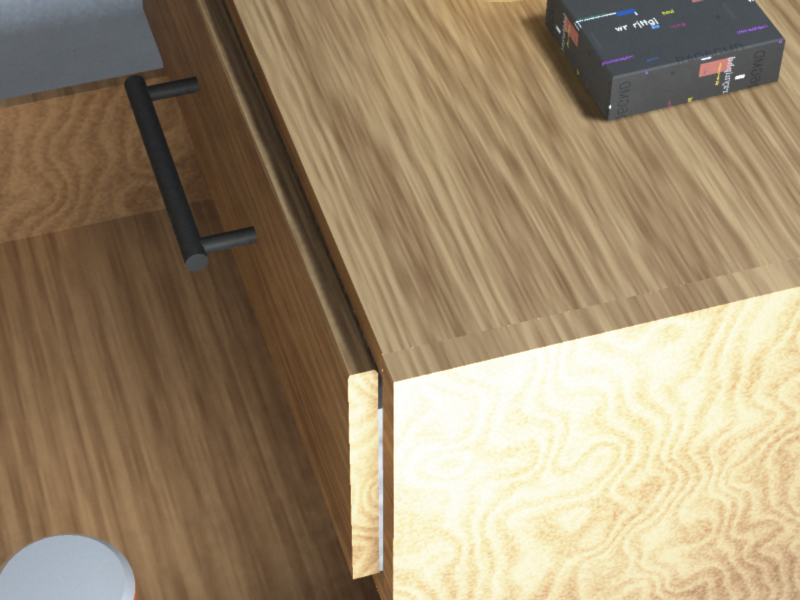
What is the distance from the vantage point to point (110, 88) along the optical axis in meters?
1.134

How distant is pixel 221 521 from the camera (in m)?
1.042

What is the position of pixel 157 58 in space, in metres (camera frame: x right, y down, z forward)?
(-0.171, -0.170, 1.348)

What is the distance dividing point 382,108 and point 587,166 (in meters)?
0.093

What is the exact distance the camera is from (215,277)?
1172mm

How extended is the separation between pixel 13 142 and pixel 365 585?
0.348m

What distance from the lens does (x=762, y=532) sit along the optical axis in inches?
34.19

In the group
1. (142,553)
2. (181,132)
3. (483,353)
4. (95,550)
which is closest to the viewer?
(483,353)

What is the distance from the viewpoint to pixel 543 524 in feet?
2.657

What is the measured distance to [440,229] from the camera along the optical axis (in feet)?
2.535

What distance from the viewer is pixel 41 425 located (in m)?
1.089

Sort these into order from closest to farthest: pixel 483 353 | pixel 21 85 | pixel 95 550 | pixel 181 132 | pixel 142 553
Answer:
pixel 483 353
pixel 95 550
pixel 142 553
pixel 181 132
pixel 21 85

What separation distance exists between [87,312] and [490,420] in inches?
18.18

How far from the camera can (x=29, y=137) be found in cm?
114.1

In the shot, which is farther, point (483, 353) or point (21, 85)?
point (21, 85)

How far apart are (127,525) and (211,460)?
0.062 metres

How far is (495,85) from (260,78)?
10.5cm

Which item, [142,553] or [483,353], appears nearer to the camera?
[483,353]

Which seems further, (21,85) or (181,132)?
(21,85)

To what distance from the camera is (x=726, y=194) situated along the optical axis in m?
0.788

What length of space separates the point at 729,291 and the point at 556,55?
158mm

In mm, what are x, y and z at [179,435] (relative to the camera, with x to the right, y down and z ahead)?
(-125, 77, 1084)

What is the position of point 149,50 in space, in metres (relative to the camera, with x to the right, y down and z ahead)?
(-0.177, -0.176, 1.354)
